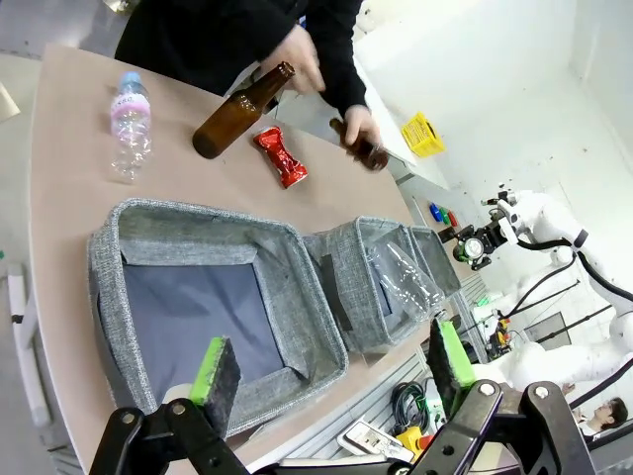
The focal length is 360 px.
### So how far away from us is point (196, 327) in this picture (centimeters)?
Somewhere near 38.5 centimeters.

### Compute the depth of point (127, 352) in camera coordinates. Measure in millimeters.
Estimated at 248 millimeters.

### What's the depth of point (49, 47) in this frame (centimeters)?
Depth: 34.9 centimeters.

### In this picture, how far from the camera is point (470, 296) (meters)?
Its depth is about 2.153 meters.

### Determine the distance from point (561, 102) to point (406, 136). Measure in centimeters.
About 196.4 centimeters.

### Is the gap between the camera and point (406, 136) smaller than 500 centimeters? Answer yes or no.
Yes

